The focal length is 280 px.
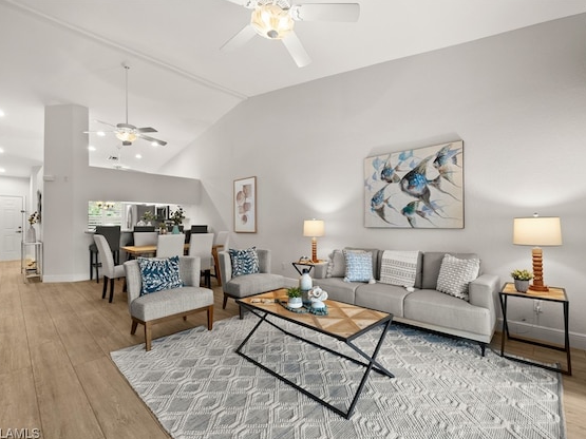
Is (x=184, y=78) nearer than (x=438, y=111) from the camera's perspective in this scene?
No

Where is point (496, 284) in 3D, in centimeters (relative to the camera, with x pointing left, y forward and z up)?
(-206, 270, -65)

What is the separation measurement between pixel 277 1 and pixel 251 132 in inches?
150

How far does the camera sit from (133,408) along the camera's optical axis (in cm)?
184

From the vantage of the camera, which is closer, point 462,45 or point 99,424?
point 99,424

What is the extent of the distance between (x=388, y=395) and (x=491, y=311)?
1343 millimetres

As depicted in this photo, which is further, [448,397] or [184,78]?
[184,78]

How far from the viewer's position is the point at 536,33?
2.77m

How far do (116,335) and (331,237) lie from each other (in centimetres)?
306

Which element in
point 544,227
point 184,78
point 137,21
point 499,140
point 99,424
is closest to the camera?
point 99,424

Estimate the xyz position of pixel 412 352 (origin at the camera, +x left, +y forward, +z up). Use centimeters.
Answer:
(-111, 251, -124)

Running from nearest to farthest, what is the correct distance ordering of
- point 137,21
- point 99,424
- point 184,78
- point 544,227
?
point 99,424 → point 544,227 → point 137,21 → point 184,78

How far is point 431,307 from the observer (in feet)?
8.78

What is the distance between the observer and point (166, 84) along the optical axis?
5172 millimetres

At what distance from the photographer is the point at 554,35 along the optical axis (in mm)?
2680

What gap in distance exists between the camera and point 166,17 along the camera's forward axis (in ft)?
11.1

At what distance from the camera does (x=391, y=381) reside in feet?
6.79

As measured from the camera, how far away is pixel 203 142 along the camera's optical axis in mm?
7475

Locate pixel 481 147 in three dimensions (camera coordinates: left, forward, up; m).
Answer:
(-2.18, 3.10, 0.83)

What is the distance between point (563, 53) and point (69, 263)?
324 inches

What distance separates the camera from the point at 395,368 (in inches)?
88.7

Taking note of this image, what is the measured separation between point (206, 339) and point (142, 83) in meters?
4.65

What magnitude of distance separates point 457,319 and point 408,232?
1.37 metres
